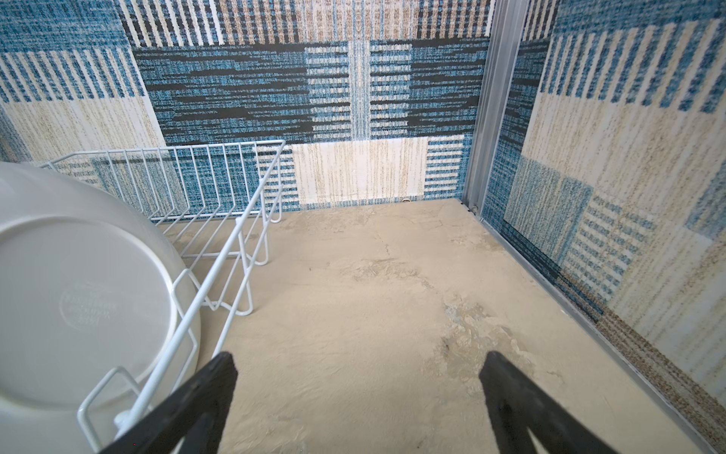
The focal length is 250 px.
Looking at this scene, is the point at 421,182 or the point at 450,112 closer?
the point at 450,112

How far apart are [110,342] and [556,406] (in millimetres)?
226

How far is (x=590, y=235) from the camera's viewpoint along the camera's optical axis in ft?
0.994

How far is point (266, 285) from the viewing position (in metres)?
0.315

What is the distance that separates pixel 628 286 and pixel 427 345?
0.736 feet

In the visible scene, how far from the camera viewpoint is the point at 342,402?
0.204 m

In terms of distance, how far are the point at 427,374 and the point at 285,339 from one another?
0.136 metres

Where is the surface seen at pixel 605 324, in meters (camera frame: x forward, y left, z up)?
(0.292, -0.283, -0.108)

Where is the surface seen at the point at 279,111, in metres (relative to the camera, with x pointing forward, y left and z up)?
(0.436, 0.136, 0.180)

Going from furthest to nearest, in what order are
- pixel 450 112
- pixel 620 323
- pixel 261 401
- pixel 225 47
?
1. pixel 450 112
2. pixel 225 47
3. pixel 620 323
4. pixel 261 401

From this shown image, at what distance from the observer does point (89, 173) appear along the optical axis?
44.2cm

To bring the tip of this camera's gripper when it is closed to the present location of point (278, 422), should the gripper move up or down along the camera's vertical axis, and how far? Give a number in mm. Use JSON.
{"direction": "down", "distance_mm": 90}

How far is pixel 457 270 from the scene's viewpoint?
328 mm

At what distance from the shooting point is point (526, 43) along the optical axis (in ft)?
1.236

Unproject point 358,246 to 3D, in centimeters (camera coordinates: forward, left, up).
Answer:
(37.6, 0.1, -3.1)

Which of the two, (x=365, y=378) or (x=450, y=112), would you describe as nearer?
(x=365, y=378)

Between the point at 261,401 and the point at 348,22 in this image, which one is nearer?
the point at 261,401

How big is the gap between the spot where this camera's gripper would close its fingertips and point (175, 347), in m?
0.089

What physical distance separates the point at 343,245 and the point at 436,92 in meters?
0.300

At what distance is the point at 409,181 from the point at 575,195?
264mm

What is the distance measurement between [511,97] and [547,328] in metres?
0.338

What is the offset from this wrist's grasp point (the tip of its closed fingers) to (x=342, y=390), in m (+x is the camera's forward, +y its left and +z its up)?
(0.117, 0.013, -0.078)

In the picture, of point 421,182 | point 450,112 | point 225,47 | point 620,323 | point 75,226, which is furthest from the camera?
point 421,182

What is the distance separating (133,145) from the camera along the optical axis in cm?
43.4

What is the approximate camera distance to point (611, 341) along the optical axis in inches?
11.27

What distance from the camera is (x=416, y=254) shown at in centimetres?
35.7

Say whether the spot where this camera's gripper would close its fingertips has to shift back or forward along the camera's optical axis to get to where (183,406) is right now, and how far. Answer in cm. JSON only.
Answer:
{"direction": "back", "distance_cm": 2.5}
